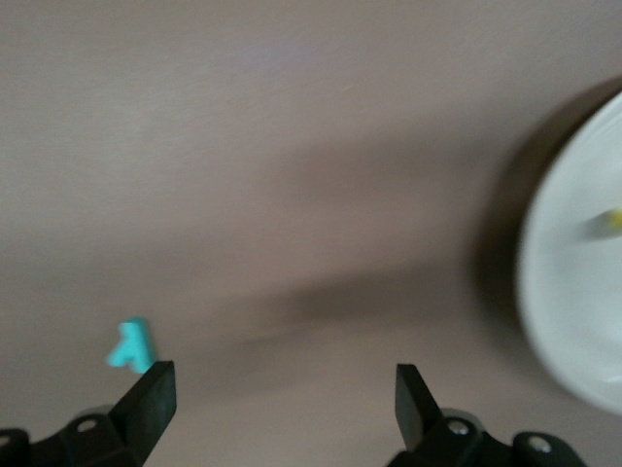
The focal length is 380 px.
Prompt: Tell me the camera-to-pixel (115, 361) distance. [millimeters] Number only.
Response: 227

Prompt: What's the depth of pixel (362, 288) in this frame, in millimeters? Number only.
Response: 219

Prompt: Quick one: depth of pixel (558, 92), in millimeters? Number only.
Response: 189

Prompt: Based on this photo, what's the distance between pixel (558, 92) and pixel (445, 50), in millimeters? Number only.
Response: 62

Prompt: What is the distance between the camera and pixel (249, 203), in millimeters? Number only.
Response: 207

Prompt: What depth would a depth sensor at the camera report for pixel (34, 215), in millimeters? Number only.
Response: 210

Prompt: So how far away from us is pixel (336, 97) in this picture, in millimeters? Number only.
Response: 192

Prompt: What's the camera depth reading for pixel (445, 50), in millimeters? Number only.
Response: 185

